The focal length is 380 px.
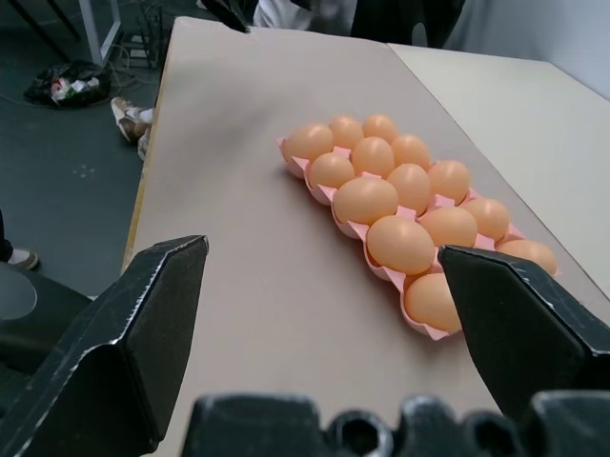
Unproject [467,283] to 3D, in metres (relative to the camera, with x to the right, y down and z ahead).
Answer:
(0.040, 0.013, 0.089)

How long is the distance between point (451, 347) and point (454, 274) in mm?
178

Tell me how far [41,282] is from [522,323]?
17.97 inches

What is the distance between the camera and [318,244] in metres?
0.301

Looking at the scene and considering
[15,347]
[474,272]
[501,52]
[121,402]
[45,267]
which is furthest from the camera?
[45,267]

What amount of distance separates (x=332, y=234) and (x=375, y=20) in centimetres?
79.0

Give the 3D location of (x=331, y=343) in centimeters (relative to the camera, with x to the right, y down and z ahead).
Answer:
(2.0, 7.3, 23.7)

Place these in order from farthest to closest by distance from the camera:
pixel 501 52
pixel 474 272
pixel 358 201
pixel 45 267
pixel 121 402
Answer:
pixel 45 267 → pixel 501 52 → pixel 358 201 → pixel 474 272 → pixel 121 402

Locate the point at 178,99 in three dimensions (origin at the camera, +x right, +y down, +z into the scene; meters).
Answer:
(-0.142, -0.149, 0.436)

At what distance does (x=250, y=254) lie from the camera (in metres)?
0.281

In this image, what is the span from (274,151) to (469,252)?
1.031 feet

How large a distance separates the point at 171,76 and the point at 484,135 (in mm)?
413

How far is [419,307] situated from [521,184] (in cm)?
26.3

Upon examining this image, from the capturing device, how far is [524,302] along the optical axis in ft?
0.225

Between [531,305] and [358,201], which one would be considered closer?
[531,305]

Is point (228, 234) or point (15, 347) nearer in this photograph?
point (228, 234)

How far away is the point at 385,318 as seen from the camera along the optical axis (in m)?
0.259

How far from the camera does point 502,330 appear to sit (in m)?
0.075

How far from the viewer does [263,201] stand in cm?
32.8

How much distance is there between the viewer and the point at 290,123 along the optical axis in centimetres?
43.2

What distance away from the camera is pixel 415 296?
0.788ft

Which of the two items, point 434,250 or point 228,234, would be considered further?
point 228,234

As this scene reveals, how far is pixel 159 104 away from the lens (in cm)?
42.6
